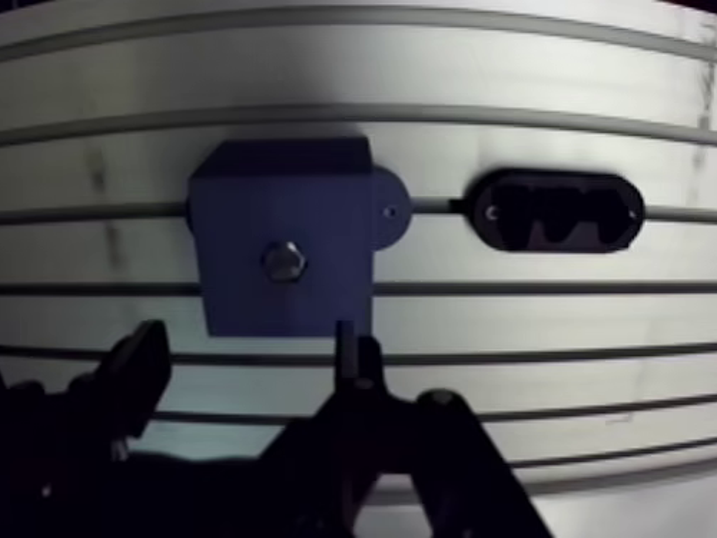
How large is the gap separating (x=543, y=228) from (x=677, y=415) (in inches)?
9.28

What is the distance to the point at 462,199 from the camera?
0.963ft

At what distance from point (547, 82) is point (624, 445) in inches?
11.14

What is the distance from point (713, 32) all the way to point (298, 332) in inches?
11.04

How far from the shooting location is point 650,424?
0.367 meters

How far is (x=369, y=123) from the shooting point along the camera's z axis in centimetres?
27.1

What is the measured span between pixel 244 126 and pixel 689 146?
9.89 inches

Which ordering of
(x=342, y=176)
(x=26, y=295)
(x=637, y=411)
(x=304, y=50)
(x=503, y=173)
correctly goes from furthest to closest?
(x=637, y=411), (x=26, y=295), (x=503, y=173), (x=304, y=50), (x=342, y=176)

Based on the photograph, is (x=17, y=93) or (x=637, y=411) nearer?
(x=17, y=93)

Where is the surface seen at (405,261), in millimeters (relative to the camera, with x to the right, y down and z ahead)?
(26, -4, 304)

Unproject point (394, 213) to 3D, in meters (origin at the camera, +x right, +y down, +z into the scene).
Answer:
(0.018, -0.028, 0.282)

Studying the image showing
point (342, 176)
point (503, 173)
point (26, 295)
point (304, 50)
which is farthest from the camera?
point (26, 295)

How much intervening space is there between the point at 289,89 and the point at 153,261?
0.412 ft

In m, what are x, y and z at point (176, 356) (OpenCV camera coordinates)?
(-0.117, 0.057, 0.338)

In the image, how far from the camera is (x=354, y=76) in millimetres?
259

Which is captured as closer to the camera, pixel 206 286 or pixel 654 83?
pixel 206 286

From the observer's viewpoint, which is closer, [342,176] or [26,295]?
[342,176]

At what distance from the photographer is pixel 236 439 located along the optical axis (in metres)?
0.363

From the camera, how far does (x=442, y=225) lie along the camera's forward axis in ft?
0.968

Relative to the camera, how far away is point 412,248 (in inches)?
11.84

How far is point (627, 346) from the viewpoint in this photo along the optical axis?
33.4 centimetres

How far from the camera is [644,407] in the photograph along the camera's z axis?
1.188ft

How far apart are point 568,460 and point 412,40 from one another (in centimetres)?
32.1
